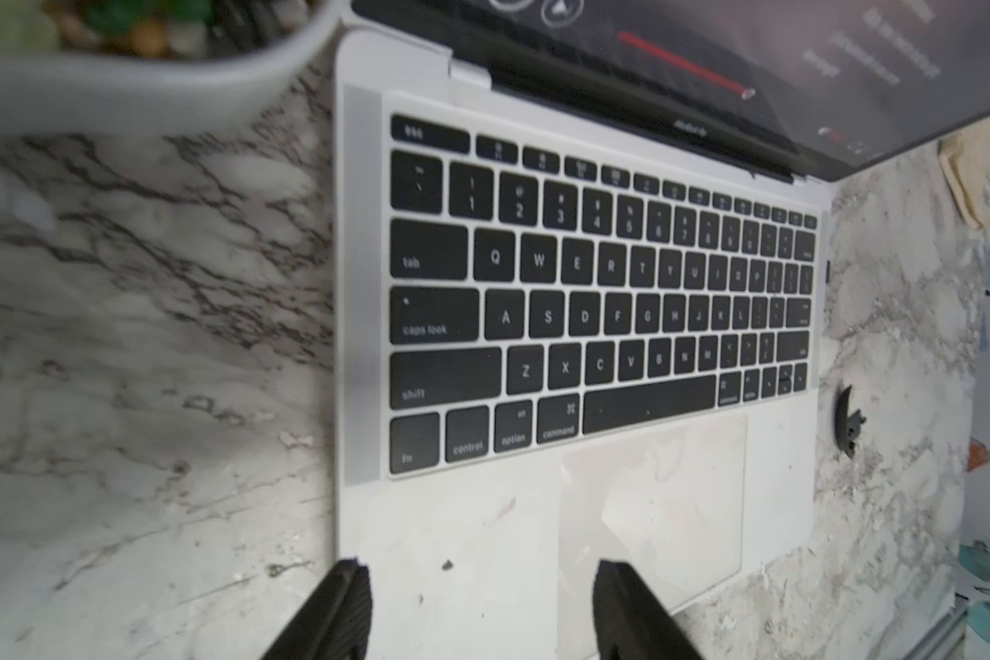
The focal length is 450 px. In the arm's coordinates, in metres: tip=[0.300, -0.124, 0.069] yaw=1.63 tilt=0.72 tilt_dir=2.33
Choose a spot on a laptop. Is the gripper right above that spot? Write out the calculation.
Laptop: pixel (615, 92)
Spot straight below the gripper: (385, 497)
Error right in the picture ≈ 0.083 m
Error up in the picture ≈ 0.129 m
Picture right, in the arm's axes = (cos(yaw), sin(yaw)) = (cos(1.63), sin(1.63)) = (-0.059, 0.998)
Picture up, in the arm's axes = (-sin(yaw), cos(yaw)) = (-0.998, -0.059)
Move = error right × picture right + error up × picture up = 0.083 × (-0.059, 0.998) + 0.129 × (-0.998, -0.059) = (-0.134, 0.075) m
Goal = tip + move = (0.300, -0.124) + (-0.134, 0.075) = (0.166, -0.049) m
Length of the move = √((-0.134)² + 0.075²) = 0.154 m
Lined up (within 0.02 m)? 0.154 ≥ 0.02, so no
